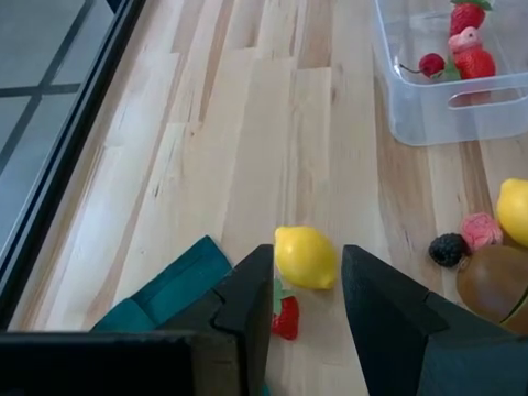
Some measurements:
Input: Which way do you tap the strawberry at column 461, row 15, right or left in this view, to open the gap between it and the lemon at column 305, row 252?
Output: right
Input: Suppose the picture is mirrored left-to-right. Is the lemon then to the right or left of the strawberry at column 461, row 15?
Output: right
